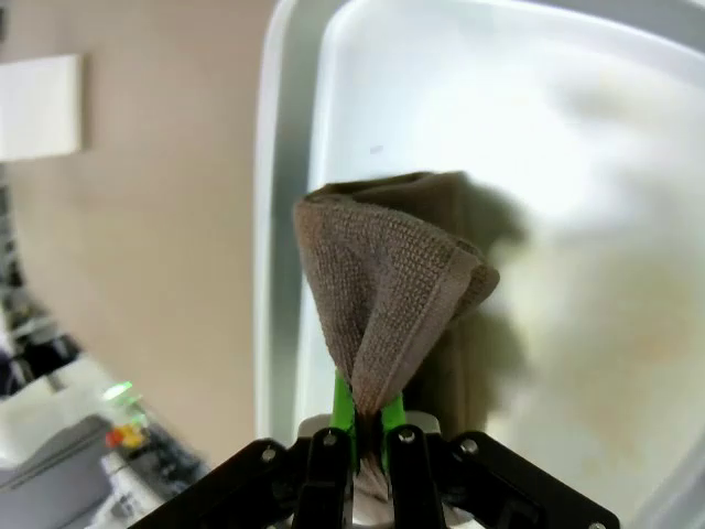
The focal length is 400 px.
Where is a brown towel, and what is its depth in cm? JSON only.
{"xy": [390, 276], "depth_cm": 11.2}
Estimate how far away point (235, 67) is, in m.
0.218
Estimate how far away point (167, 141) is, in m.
0.271
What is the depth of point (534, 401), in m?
0.189
